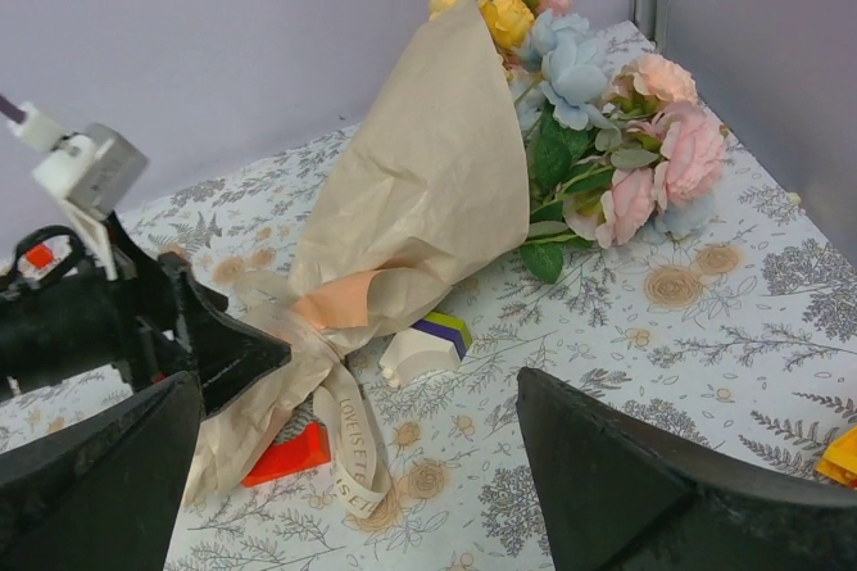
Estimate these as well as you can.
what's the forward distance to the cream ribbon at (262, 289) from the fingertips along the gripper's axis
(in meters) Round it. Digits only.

0.29

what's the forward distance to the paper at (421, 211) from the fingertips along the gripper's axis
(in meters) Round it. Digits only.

0.22

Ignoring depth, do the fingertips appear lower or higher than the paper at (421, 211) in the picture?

Lower.

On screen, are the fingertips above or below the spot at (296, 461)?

Above.

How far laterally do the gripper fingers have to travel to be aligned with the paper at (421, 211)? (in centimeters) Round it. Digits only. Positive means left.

-4

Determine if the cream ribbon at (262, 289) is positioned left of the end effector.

Yes.

